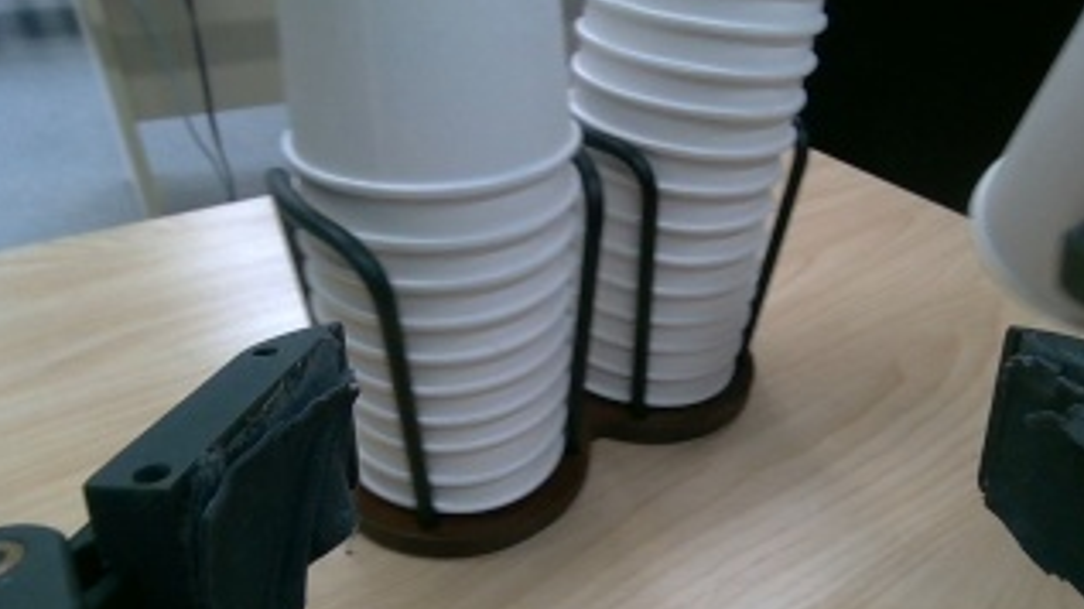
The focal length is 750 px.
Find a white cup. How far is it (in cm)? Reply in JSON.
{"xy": [422, 18], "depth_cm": 17.4}
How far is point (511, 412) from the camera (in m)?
0.248
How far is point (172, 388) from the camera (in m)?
0.332
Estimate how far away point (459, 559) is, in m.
0.269
